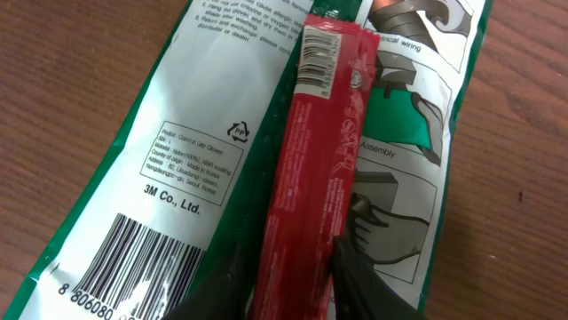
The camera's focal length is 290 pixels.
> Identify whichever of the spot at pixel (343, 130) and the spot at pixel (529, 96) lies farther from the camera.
The farther one is the spot at pixel (529, 96).
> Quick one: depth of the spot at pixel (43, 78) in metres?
Depth: 0.121 metres.
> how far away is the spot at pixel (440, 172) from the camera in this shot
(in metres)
Looks like 0.117 metres.
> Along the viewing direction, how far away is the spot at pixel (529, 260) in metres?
It's 0.124 metres away.
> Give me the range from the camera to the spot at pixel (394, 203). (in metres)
Somewhere near 0.109 metres.
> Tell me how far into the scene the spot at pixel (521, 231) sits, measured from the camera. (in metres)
0.126 metres from the camera.
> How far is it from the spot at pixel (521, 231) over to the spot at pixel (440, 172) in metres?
~0.050 metres
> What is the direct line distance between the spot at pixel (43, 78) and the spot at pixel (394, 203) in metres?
roughly 0.153 metres
